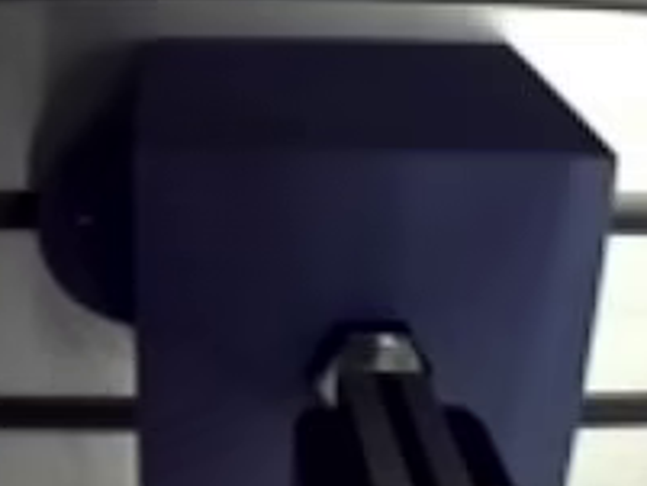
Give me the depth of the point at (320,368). 0.194 m or so.
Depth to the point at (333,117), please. Looks like 0.199 m.
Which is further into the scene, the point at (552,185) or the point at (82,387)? Farther: the point at (82,387)
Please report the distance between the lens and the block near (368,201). Estimated at 0.188 m.
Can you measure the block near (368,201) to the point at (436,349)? roughly 0.028 m
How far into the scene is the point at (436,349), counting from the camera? The camera is 0.199 m from the point at (436,349).
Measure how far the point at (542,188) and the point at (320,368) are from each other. Around 0.045 m.
